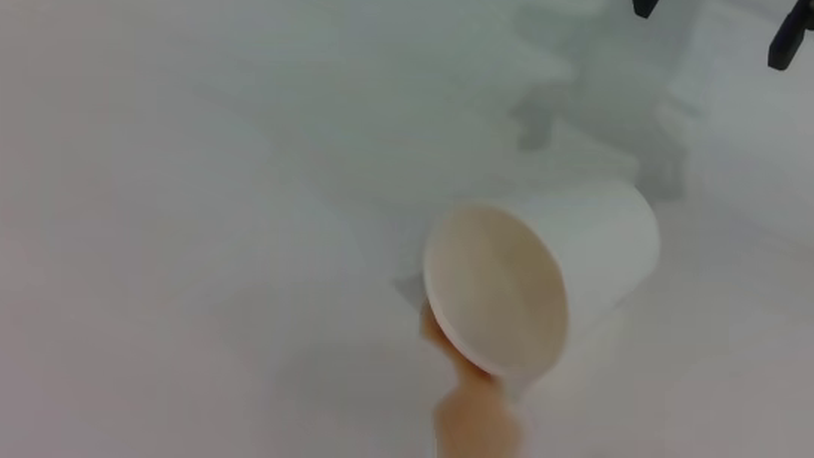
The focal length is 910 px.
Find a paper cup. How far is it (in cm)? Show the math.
Location: (524, 272)
Edges: (482, 201), (597, 323)
Size in the image = sqrt((597 - 482)^2 + (323 - 201)^2) = 168 px
Actual size: about 6.4 cm
Distance = focal length * actual size / size in the image = 910 * 6.4 / 168 = 34.7 cm
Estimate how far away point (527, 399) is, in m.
0.35
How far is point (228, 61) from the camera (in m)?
0.50
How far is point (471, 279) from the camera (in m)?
0.36
